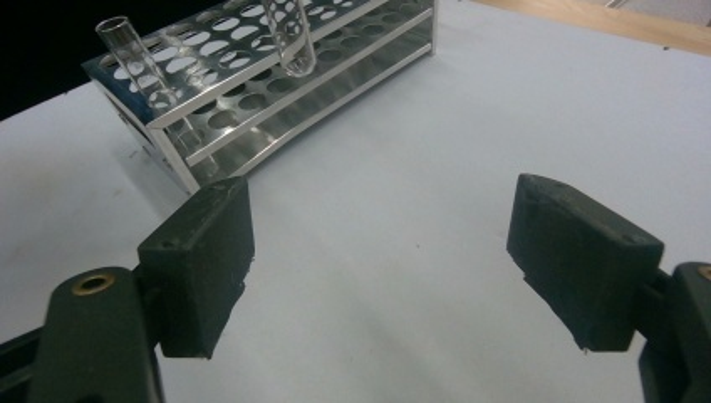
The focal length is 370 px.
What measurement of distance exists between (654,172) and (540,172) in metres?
0.065

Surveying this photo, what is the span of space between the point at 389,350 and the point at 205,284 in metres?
0.119

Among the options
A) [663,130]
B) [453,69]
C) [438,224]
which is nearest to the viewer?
[438,224]

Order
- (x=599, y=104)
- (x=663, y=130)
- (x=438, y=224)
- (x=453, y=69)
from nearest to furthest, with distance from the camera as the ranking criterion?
(x=438, y=224) < (x=663, y=130) < (x=599, y=104) < (x=453, y=69)

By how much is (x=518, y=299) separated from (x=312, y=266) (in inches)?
4.23

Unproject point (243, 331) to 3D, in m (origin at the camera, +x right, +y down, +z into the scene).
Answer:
(-0.056, 0.066, 0.183)

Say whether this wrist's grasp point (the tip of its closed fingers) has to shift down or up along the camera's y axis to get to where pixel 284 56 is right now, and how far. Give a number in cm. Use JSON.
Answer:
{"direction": "up", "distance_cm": 9.4}

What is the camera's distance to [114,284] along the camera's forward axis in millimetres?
65

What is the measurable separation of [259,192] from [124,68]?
0.332 feet

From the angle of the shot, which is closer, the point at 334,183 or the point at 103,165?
the point at 334,183

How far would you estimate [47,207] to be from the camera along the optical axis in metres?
0.256

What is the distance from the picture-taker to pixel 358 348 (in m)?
0.171

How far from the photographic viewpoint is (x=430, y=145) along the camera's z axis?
0.255m

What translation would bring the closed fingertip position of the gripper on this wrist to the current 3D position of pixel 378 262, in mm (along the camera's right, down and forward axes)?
(4, 27, 87)

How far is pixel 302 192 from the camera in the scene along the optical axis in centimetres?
23.9

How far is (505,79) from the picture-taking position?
29.6 centimetres

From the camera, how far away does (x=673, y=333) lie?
2.49 inches

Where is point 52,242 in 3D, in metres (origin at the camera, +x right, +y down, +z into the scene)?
(-0.196, 0.027, 0.234)

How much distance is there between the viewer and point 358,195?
23.3cm

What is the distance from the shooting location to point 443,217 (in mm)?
215

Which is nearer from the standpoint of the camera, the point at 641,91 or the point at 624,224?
the point at 624,224

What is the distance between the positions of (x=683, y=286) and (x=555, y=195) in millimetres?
30

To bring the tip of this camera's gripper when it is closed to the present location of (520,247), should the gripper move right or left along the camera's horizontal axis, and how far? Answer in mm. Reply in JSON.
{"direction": "right", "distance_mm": 35}

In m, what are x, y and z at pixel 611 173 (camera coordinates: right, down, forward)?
(0.157, -0.017, 0.221)

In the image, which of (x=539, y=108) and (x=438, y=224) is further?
(x=539, y=108)

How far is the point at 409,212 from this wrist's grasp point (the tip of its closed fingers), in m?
0.110

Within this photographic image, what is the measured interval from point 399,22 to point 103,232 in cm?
26.2
